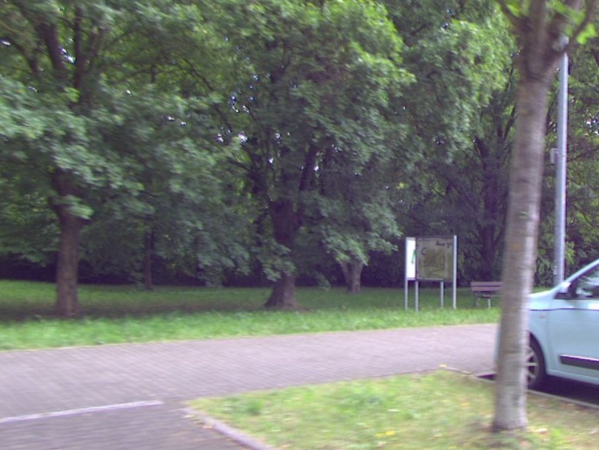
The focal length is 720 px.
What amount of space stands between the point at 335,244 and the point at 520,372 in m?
8.45

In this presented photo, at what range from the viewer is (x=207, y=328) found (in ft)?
34.8

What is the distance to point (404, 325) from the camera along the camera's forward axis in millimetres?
12015

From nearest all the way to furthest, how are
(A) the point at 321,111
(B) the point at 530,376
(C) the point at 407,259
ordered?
(B) the point at 530,376, (A) the point at 321,111, (C) the point at 407,259

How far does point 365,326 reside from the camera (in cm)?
1166

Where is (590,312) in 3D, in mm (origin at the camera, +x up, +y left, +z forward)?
(-806, -2816, 6640)

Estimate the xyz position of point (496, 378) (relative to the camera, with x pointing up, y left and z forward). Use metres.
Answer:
(-1.66, -2.22, 7.82)

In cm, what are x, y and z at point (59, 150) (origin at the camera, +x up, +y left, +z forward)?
(104, 346, 1101)

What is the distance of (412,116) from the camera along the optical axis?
15549 mm

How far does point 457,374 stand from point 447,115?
7130 mm

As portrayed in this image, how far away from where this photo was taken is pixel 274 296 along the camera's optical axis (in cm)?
1738

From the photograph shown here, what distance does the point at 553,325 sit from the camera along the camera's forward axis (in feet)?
22.9

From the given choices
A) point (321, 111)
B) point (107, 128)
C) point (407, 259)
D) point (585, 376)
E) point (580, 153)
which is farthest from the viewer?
point (580, 153)

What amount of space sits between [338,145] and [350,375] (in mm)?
5993

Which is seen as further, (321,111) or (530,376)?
(321,111)

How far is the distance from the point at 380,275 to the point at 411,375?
1138 inches

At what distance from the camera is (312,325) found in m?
11.2

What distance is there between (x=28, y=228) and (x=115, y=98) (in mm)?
20257

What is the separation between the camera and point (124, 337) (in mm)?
9645

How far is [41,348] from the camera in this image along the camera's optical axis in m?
8.60

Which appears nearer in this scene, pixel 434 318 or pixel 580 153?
pixel 434 318

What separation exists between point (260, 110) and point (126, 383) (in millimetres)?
7040

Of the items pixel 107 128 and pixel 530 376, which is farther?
pixel 107 128
